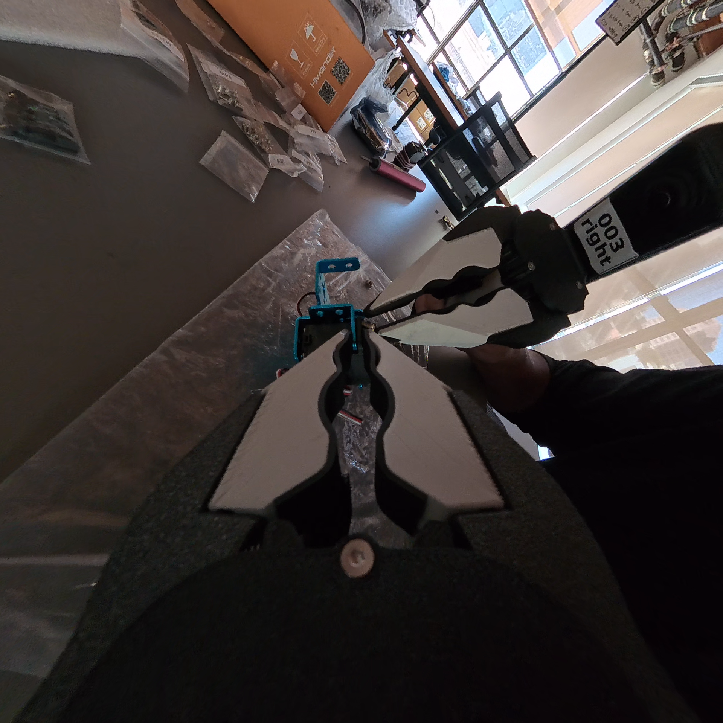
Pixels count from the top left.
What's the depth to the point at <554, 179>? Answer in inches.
182.6 inches.
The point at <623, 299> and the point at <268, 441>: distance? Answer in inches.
113.5 inches.
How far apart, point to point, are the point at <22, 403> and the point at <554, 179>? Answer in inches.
242.1 inches.
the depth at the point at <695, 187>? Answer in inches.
5.4 inches.
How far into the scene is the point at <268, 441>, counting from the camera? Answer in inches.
3.1 inches.
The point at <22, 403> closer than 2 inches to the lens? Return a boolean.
False
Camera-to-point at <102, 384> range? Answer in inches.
4.7 inches.
